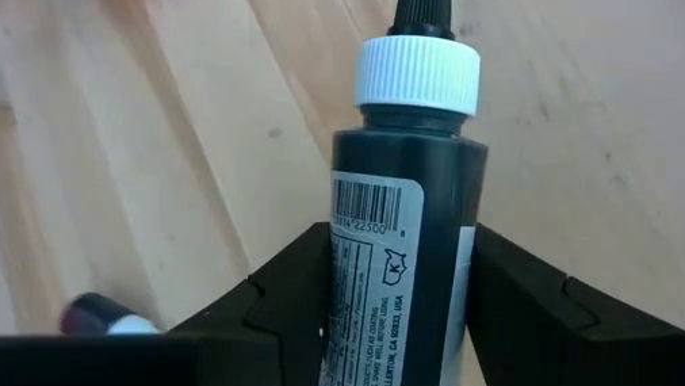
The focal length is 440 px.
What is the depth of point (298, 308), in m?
0.067
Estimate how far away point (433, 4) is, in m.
0.088
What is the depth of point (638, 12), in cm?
12.6
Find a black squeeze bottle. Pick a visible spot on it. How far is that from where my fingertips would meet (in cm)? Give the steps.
Where the fingertips would meet: pixel (402, 246), depth ≈ 10.9 cm
Black squeeze bottle: pixel (409, 167), depth ≈ 8.2 cm
Forward = object depth - fingertip depth = 8.2 - 10.9 = -2.7 cm
Right of the fingertips ≈ -0.1 cm
Down from the fingertips ≈ -1.9 cm
Total distance = sqrt(forward^2 + right^2 + down^2) = sqrt((-2.7)^2 + (-0.1)^2 + (-1.9)^2) = 3.3 cm
